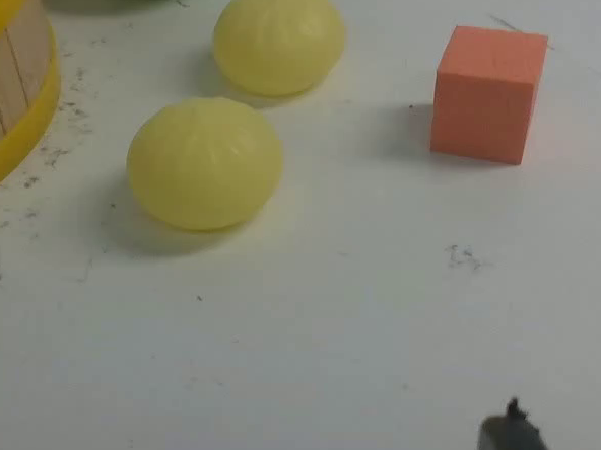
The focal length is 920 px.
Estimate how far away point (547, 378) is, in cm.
26.9
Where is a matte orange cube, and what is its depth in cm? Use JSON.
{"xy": [494, 59], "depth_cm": 33.0}
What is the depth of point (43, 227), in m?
0.333
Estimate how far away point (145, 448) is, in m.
0.259
